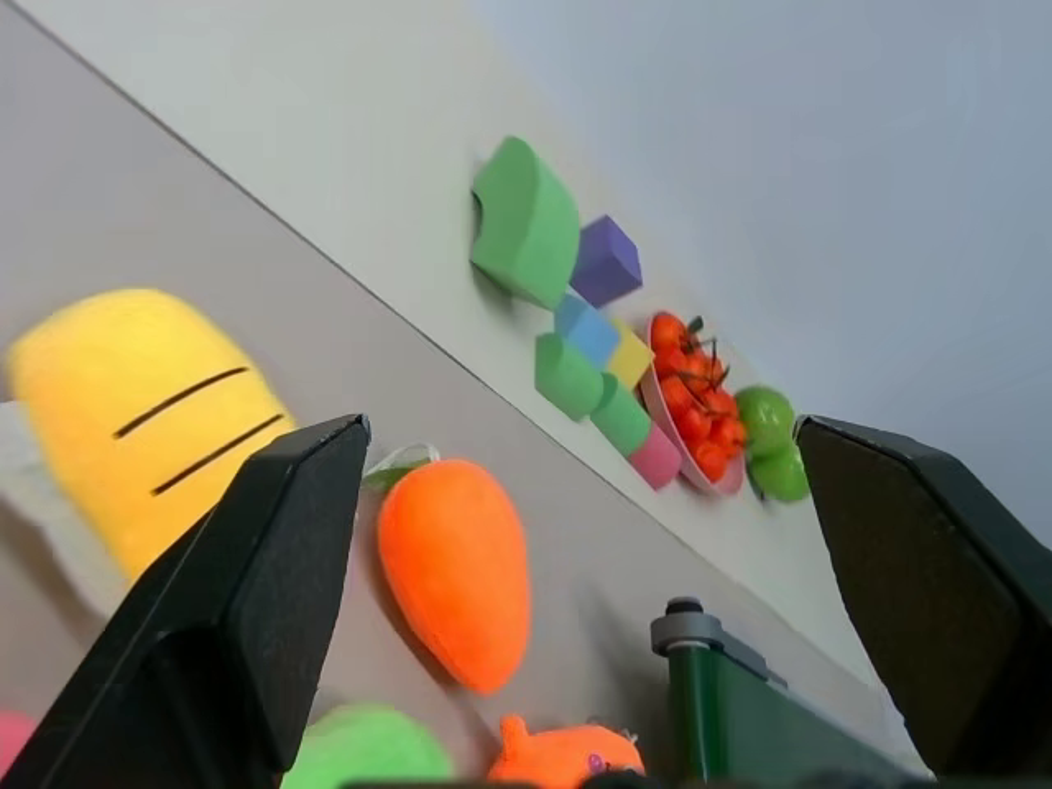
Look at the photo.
After a vertical flip (top swapped with bottom), which half of the image would the green plush be in, right or left?
left

Which direction, right or left, would a camera pan that heads away from the green plush?
right

